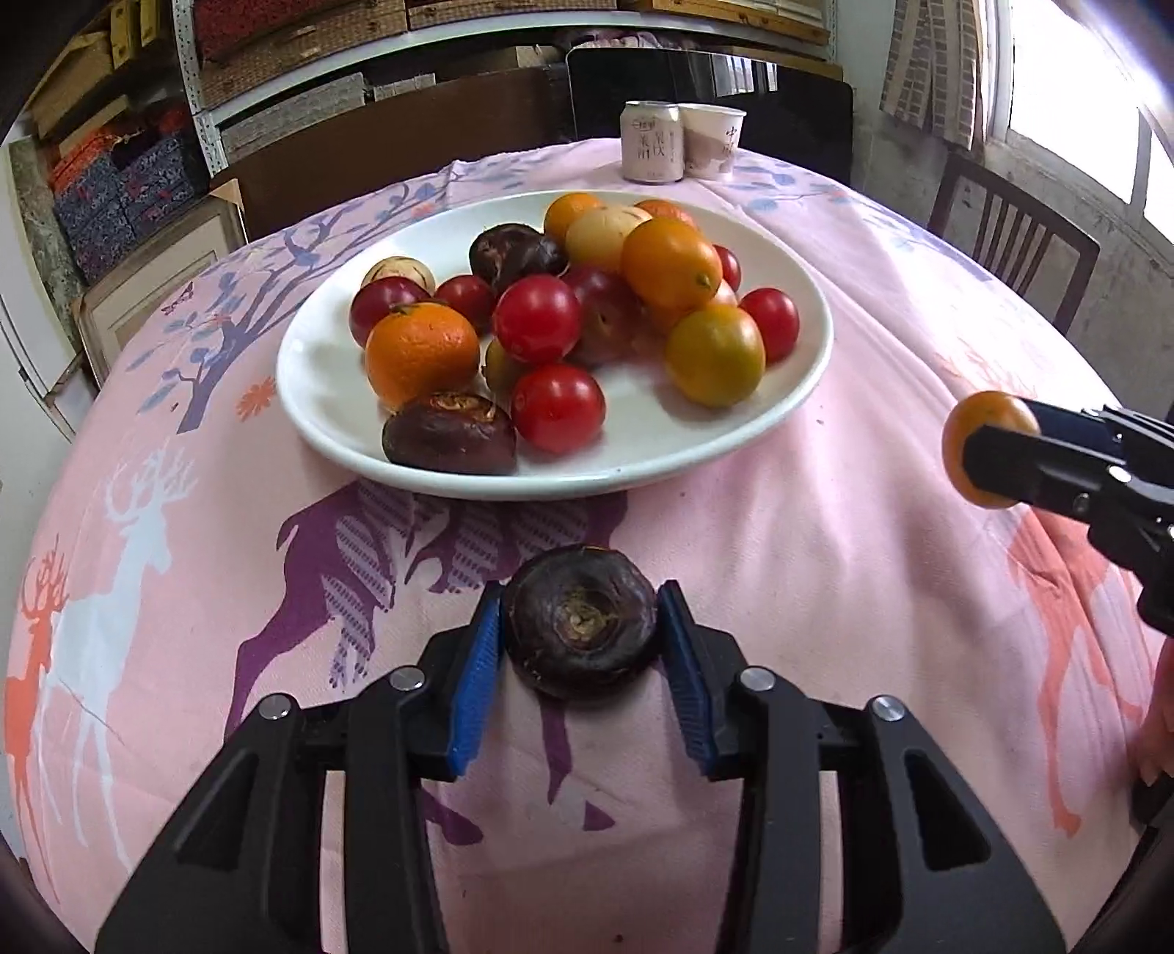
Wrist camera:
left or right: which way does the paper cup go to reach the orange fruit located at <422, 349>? left
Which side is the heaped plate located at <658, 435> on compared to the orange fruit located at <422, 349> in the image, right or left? right
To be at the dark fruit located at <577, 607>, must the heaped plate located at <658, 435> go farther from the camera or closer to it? closer
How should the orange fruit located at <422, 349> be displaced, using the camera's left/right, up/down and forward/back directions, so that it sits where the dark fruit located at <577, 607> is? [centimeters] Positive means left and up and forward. -5.5, -7.8, -4.1
